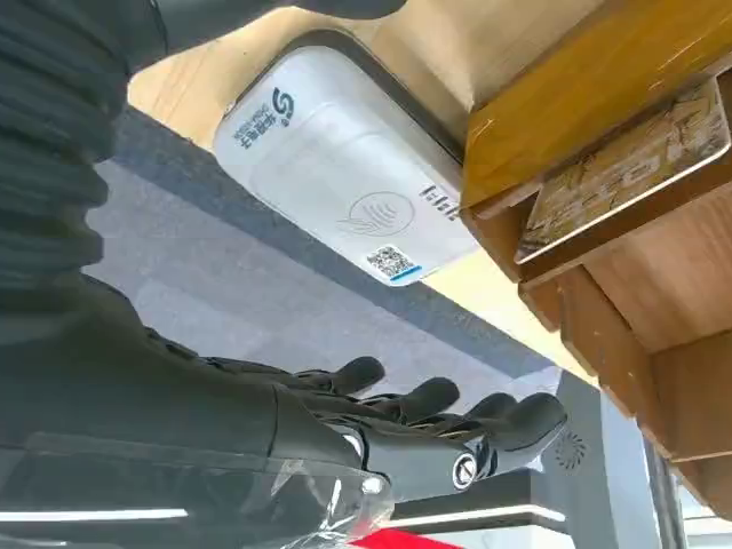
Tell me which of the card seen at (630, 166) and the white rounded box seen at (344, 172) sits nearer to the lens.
card

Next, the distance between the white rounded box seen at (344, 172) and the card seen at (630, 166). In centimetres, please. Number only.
12.9

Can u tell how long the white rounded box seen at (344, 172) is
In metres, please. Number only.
0.120

